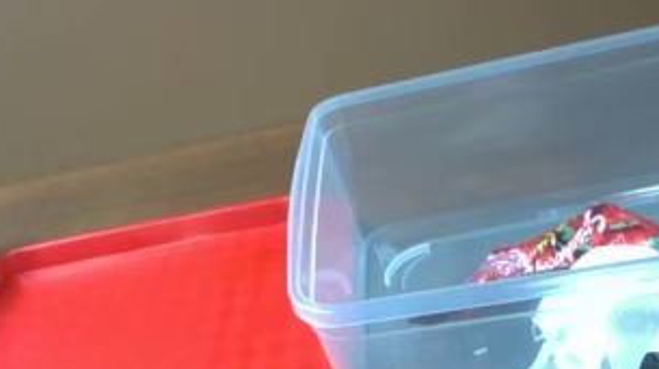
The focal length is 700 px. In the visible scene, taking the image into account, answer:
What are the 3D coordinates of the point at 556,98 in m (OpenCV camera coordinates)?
(0.122, -0.047, 0.383)

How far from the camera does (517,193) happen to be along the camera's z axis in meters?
0.414

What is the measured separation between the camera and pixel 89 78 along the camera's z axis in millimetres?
621

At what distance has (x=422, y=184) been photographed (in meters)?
0.414

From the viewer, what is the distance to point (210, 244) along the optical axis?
0.484 meters

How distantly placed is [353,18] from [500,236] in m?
0.261

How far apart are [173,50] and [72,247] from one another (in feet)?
0.650

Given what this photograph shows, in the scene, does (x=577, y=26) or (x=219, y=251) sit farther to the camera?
(x=577, y=26)

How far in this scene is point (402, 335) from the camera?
24.2 cm

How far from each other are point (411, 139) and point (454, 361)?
171 mm

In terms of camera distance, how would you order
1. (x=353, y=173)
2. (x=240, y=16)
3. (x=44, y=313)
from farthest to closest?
(x=240, y=16)
(x=44, y=313)
(x=353, y=173)

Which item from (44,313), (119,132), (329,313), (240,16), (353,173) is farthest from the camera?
(119,132)

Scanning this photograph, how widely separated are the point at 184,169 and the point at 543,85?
335mm

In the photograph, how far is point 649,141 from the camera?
0.393m

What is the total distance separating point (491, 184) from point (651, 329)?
0.178 metres

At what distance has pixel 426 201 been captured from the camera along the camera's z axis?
0.421 meters

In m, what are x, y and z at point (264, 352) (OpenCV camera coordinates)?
(-0.035, 0.089, 0.381)

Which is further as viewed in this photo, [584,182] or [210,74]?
[210,74]

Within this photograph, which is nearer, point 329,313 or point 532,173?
point 329,313

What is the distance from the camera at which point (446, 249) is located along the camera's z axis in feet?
1.359

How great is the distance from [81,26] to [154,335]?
12.34 inches

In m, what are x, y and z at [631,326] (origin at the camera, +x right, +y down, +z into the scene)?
(0.100, 0.047, 0.241)

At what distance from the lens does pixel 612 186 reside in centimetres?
40.7
